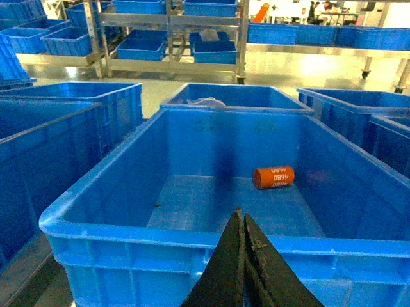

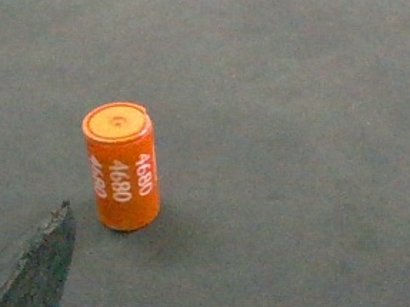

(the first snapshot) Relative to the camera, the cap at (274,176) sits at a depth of twenty-one inches.
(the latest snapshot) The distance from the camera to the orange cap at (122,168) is fifteen inches.
